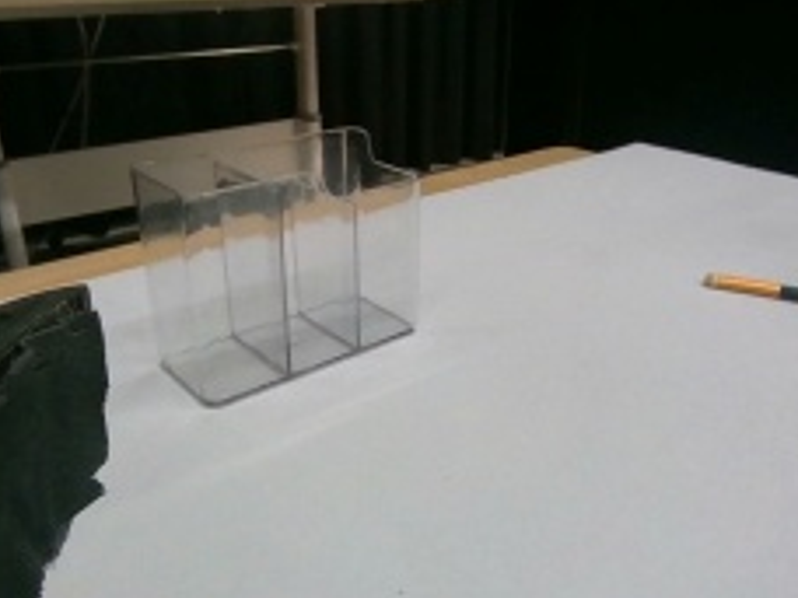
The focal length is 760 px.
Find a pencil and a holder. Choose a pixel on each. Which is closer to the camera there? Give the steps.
Pencil: pixel (733, 285), depth ≈ 46.5 cm
Holder: pixel (278, 225), depth ≈ 33.4 cm
Depths: 33.4 < 46.5
Closer to the camera: holder
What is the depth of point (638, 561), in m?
0.262
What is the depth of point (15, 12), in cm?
122.1
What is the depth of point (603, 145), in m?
1.665
